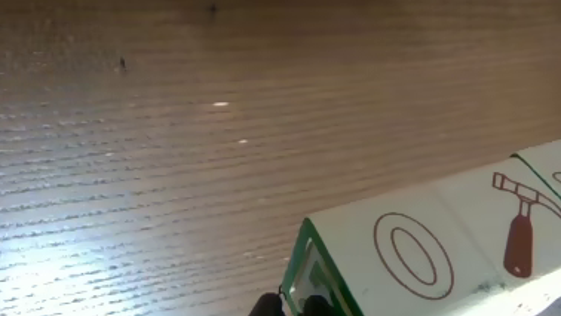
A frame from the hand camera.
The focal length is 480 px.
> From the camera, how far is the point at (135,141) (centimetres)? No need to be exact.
17 centimetres
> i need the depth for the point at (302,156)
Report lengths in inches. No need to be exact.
8 inches
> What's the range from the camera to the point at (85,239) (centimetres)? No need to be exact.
17 centimetres
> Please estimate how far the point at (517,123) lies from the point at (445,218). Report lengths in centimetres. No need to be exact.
20 centimetres
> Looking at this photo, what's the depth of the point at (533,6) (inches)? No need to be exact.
10 inches
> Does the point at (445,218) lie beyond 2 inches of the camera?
Yes
